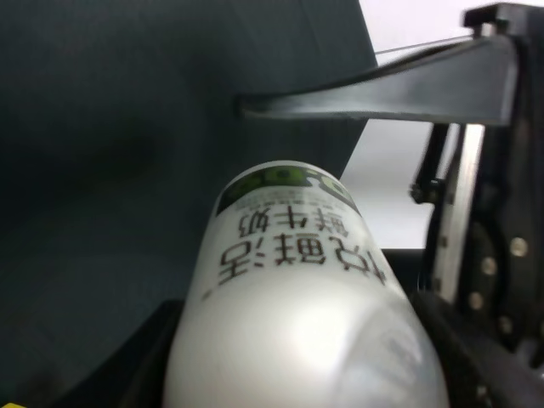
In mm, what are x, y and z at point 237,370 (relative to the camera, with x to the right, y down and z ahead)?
(-6, 24, 76)

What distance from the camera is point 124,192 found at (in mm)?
307

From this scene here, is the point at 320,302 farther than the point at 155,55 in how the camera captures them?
No

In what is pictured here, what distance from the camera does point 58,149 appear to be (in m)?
0.262

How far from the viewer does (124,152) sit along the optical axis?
0.300 meters

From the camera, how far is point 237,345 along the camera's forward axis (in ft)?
0.256

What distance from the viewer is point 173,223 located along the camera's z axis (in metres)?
0.350

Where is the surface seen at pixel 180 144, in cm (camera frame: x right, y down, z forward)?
(-6.3, -4.2, 34.0)

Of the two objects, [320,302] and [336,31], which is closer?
[320,302]

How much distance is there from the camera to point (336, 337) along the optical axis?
7.8cm

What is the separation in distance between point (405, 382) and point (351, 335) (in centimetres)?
1.2

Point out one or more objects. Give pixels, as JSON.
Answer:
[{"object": "bottle", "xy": [298, 280]}]

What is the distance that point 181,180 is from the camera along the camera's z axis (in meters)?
0.349

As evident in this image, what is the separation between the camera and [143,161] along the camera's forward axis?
31.5cm

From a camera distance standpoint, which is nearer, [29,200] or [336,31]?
[29,200]

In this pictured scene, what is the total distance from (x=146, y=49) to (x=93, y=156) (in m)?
0.071

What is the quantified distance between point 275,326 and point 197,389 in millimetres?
15

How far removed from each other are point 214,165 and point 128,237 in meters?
0.089
